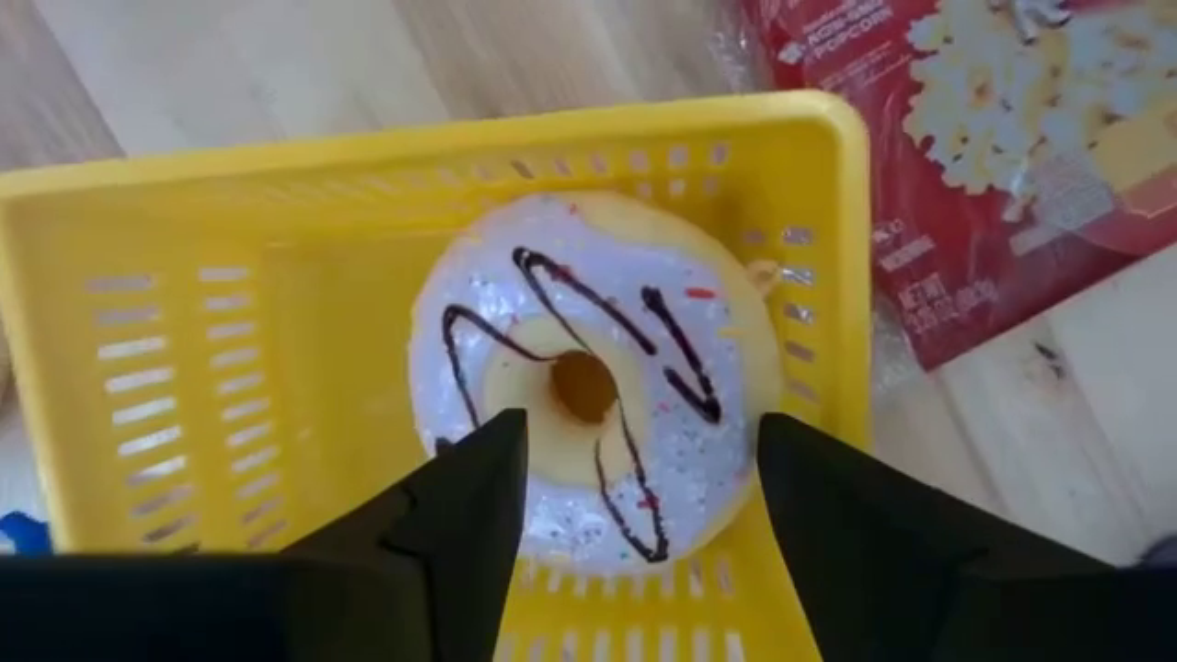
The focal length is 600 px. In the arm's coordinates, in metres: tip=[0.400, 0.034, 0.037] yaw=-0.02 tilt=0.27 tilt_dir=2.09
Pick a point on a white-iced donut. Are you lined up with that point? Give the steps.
White-iced donut: at (598, 398)
Where the gripper would land: (647, 430)
Error right in the image ≈ -0.011 m
Error up in the image ≈ 0.001 m
Image right, in the arm's axes = (cos(yaw), sin(yaw)) = (cos(-0.02), sin(-0.02)) = (1.000, -0.020)
Image up, in the arm's axes = (-sin(yaw), cos(yaw)) = (0.020, 1.000)
Move = error right × image right + error up × image up = -0.011 × (1.000, -0.020) + 0.001 × (0.020, 1.000) = (-0.011, 0.001) m
New position = tip + move = (0.400, 0.034) + (-0.011, 0.001) = (0.389, 0.035) m
Distance to move = √((-0.011)² + 0.001²) = 0.011 m
Lined up (within 0.02 m)? 0.011 < 0.02, so yes
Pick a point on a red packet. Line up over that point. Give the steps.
Red packet: at (973, 127)
Where the gripper would land: (647, 430)
Error right in the image ≈ 0.067 m
Error up in the image ≈ 0.059 m
Image right, in the arm's axes = (cos(yaw), sin(yaw)) = (cos(-0.02), sin(-0.02)) = (1.000, -0.020)
Image up, in the arm's axes = (-sin(yaw), cos(yaw)) = (0.020, 1.000)
Move = error right × image right + error up × image up = 0.067 × (1.000, -0.020) + 0.059 × (0.020, 1.000) = (0.068, 0.058) m
New position = tip + move = (0.400, 0.034) + (0.068, 0.058) = (0.468, 0.092) m
Distance to move = √(0.068² + 0.058²) = 0.089 m
Lined up before moving (within 0.02 m)? 0.089 ≥ 0.02, so no
